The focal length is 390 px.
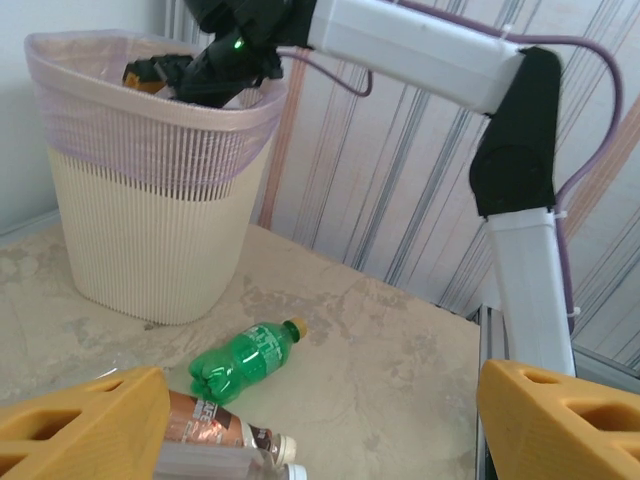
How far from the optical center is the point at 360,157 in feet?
2.370

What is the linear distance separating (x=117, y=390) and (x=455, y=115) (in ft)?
2.170

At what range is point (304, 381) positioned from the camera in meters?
0.497

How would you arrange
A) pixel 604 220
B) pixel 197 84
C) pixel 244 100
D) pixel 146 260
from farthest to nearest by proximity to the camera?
pixel 604 220 > pixel 244 100 > pixel 146 260 > pixel 197 84

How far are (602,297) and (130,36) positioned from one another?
838 millimetres

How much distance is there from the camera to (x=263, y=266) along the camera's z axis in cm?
67.7

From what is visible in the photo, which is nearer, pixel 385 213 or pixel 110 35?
pixel 110 35

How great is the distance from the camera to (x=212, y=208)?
42.1 centimetres

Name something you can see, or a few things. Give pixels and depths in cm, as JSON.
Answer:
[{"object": "green bottle", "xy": [245, 361], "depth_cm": 43.4}]

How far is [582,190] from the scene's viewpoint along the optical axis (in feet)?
2.007

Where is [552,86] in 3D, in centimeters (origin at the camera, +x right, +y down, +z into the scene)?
(17.3, -11.0, 28.2)

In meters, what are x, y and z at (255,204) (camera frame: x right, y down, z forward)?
(-0.132, -0.072, 0.851)

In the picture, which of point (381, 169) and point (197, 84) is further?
point (381, 169)

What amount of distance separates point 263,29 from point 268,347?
0.334 metres

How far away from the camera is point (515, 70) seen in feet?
0.987

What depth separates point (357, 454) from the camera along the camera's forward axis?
433 mm

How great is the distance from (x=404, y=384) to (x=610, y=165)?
453 mm

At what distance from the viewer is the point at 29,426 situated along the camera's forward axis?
0.070 m
